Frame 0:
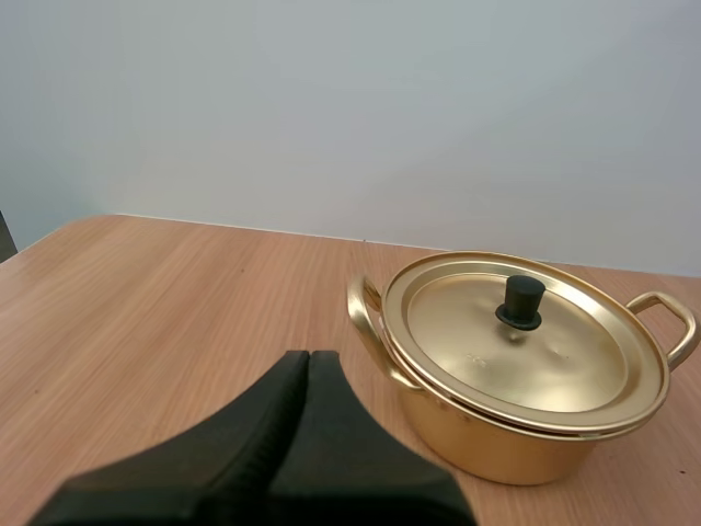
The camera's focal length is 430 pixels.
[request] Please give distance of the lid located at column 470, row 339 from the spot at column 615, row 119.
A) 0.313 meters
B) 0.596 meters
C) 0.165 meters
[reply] A
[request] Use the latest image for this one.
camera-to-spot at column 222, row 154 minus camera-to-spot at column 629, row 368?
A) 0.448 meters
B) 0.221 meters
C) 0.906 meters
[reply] B
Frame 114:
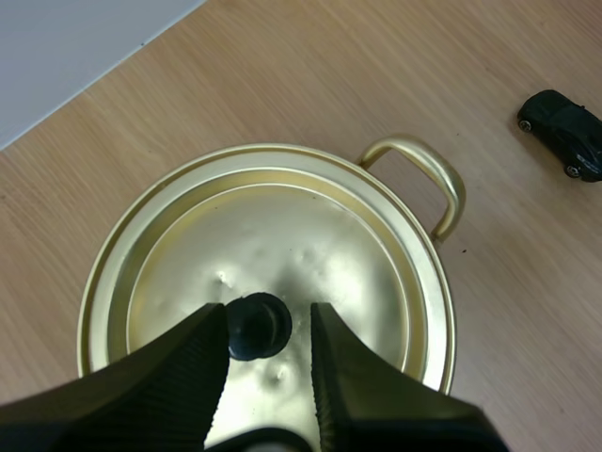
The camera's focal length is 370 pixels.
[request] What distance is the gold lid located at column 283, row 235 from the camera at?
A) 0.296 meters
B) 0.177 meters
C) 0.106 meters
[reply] B
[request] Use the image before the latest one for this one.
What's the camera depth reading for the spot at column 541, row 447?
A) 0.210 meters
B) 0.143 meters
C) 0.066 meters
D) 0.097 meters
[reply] A
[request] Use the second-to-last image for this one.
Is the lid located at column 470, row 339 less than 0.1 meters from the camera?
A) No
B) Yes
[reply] A
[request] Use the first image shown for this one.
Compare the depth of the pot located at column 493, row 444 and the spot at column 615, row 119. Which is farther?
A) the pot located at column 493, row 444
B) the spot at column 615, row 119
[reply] B
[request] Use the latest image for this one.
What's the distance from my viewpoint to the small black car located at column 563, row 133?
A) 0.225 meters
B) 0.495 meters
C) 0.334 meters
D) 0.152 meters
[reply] A
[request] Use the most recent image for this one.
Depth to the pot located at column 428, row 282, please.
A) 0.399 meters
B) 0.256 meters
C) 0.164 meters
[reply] C
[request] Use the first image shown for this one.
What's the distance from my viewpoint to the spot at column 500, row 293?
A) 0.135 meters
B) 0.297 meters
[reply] B
